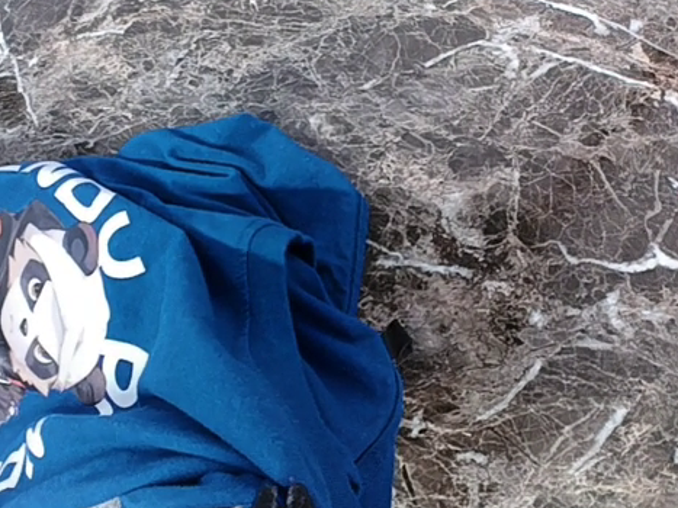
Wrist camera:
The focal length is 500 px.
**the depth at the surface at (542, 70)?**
The depth is 25.9 cm.

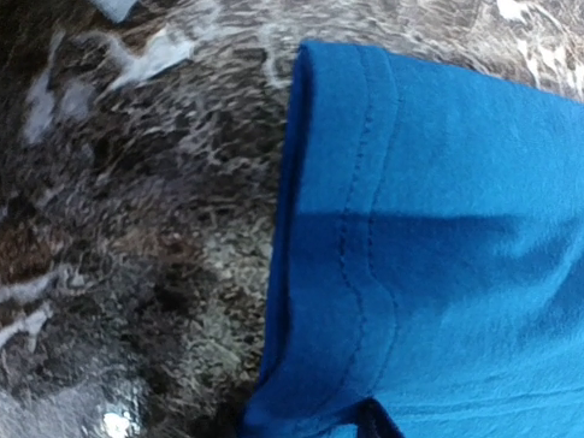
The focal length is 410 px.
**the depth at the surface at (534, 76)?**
The depth is 9.8 cm.

